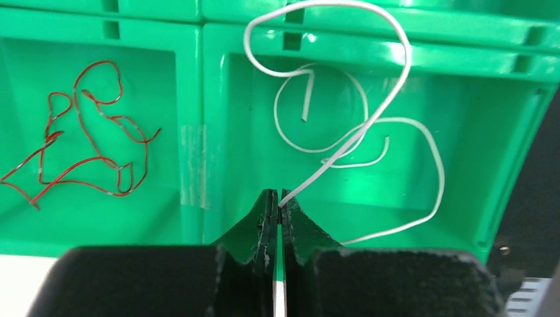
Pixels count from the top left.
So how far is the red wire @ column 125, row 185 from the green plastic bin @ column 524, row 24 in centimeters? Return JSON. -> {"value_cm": 24.3}
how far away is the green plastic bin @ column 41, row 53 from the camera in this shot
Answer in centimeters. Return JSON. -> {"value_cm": 18.7}
